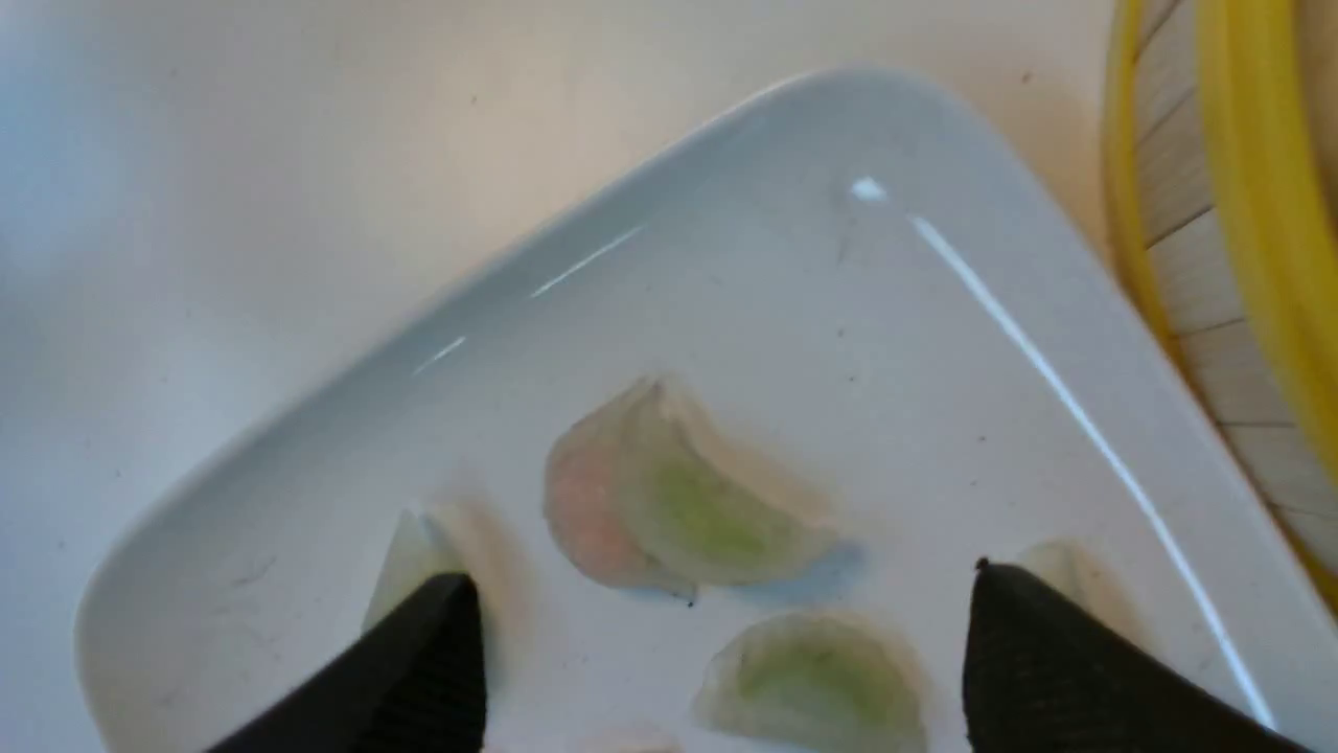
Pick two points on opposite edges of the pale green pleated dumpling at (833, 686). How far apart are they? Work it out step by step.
Physical size ≈ 4.4 cm
Edge pixels: (712, 661), (918, 704)
Size in pixels = sqrt((918 - 712)^2 + (704 - 661)^2) = 210 px
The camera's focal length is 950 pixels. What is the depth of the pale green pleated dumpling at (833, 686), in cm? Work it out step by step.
Distance from the camera = focal length * physical size / size in pixels = 950 * 4.4 / 210 = 19.9 cm
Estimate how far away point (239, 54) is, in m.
0.234
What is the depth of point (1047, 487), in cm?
19.4
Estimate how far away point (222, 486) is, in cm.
22.7
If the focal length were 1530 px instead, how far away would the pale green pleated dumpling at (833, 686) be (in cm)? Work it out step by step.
Distance from the camera = focal length * physical size / size in pixels = 1530 * 4.4 / 210 = 32.1 cm
